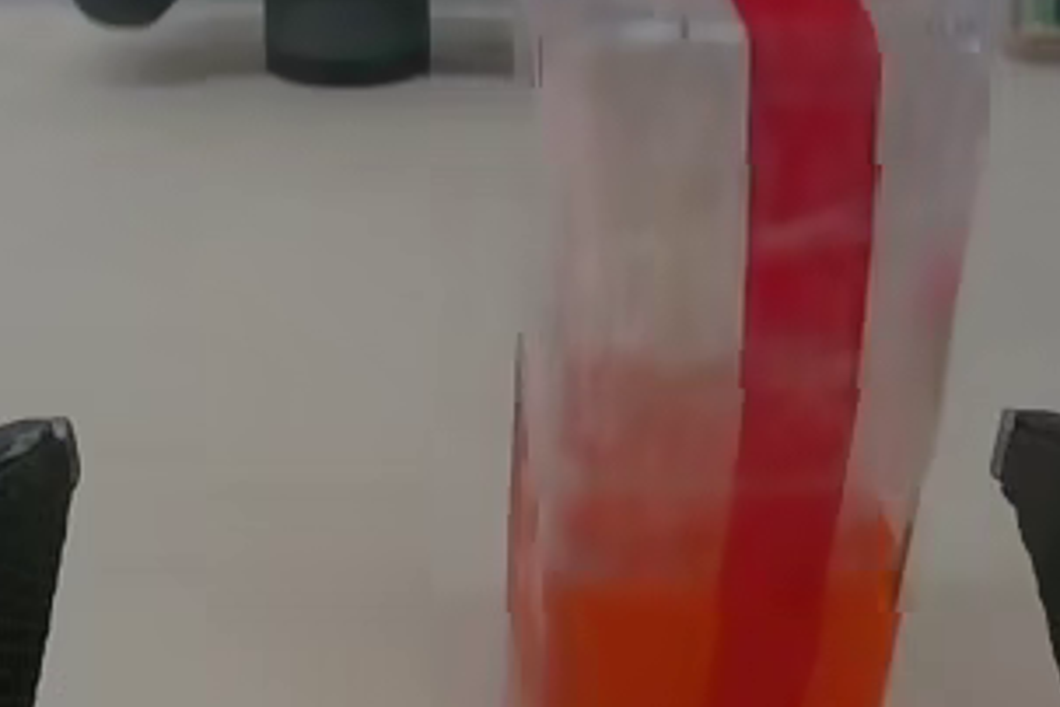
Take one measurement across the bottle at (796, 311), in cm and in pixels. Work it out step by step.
Real size ~ 4.1 cm
Endpoints: (534, 307), (950, 314)
Size in the image = sqrt((950 - 534)**2 + (314 - 307)**2) = 416 px
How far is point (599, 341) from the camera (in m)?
0.137
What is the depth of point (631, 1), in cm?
12.5
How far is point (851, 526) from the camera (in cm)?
14.2
